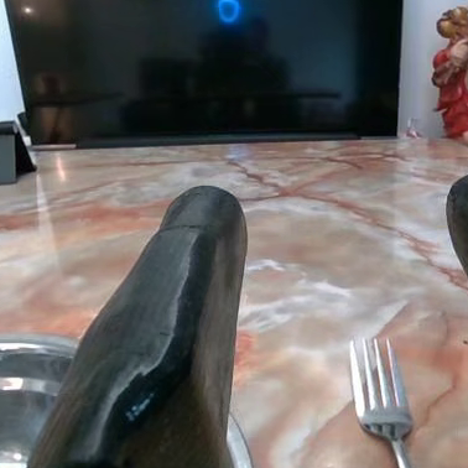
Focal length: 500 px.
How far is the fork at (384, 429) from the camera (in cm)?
22.1
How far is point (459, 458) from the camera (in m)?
0.204
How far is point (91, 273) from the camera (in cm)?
37.8
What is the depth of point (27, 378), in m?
0.188
